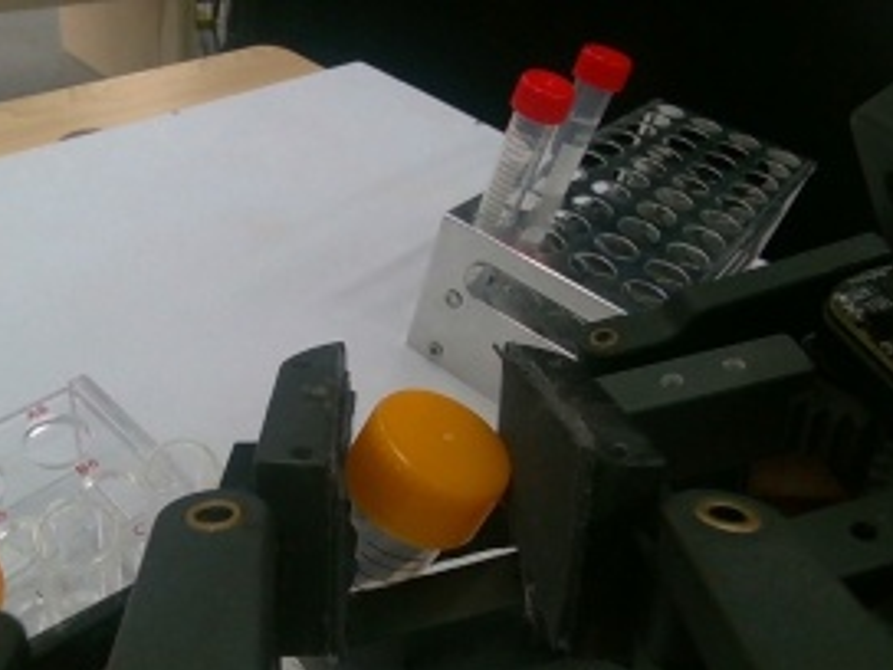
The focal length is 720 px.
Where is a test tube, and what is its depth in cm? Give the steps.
Position in the image: (543, 100)
Endpoints: (491, 232), (552, 73)
Apparent span = √((552 − 491)² + (232 − 73)²) = 170 px
True span ≈ 6.5 cm
Depth = focal length × true span ÷ apparent span = 720 × 6.5 ÷ 170 = 27.5 cm
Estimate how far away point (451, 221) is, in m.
0.298
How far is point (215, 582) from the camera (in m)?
0.062
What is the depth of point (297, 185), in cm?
44.0
